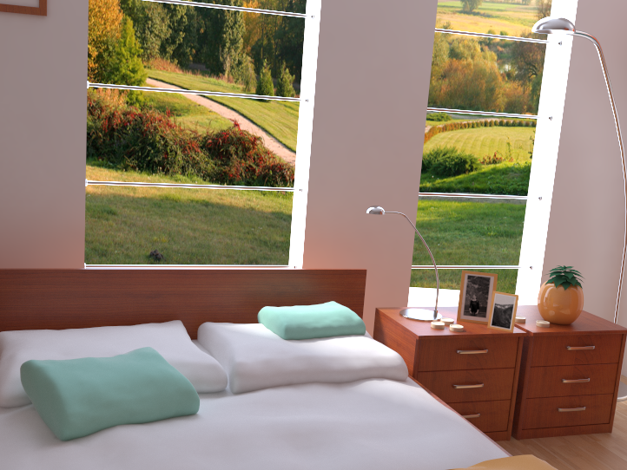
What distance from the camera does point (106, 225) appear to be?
5.00 metres

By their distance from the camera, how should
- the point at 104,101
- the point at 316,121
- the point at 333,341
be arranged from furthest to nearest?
1. the point at 104,101
2. the point at 316,121
3. the point at 333,341

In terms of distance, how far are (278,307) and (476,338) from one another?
72cm

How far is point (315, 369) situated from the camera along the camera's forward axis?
245 cm

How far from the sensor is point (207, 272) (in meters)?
2.87

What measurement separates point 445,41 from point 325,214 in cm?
251

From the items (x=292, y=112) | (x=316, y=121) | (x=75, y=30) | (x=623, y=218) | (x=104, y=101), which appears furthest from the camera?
(x=292, y=112)

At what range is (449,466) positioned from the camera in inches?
76.7

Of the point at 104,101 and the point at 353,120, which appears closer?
the point at 353,120

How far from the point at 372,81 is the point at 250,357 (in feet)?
4.50

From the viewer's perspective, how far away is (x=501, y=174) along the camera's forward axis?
17.8ft

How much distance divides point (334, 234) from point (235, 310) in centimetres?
60

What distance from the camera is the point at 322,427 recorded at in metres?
2.10

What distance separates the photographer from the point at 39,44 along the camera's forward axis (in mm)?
2779

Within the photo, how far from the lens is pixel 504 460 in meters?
1.94

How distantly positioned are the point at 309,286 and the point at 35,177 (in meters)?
1.12

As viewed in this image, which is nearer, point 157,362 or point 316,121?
point 157,362

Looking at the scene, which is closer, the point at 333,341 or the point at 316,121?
the point at 333,341

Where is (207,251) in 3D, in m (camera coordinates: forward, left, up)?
(5.27, 0.72, -0.12)

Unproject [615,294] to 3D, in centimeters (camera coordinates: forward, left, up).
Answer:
(382, -148, -29)

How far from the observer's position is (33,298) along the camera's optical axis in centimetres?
268

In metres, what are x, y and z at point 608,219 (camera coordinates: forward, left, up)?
(3.73, -1.41, 0.07)

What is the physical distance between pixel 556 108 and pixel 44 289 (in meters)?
2.38
